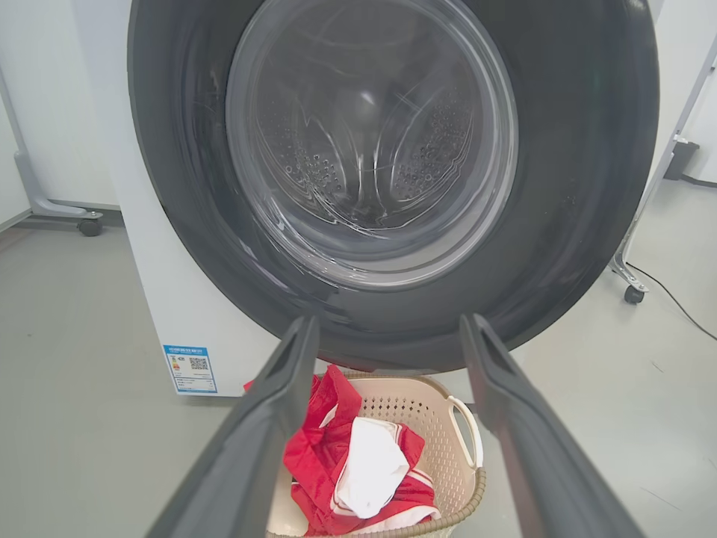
Input: Compute the depth of the washing machine door located at (577, 187) in camera coordinates.
Output: 28.6 cm
